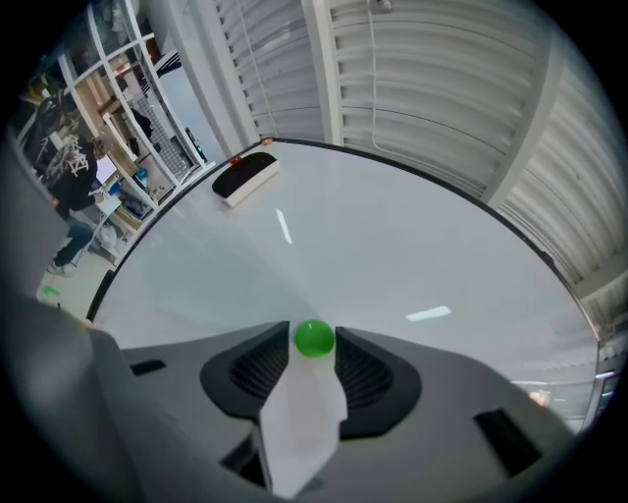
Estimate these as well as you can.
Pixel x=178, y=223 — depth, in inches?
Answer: 9.0 inches
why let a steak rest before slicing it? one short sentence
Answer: Resting helps the meat hold on to its juices when you cut it.
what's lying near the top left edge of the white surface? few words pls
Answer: a whiteboard eraser
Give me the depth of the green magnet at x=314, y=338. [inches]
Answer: 4.0 inches
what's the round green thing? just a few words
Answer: looks like a ball magnet
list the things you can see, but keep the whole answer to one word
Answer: Whiteboard
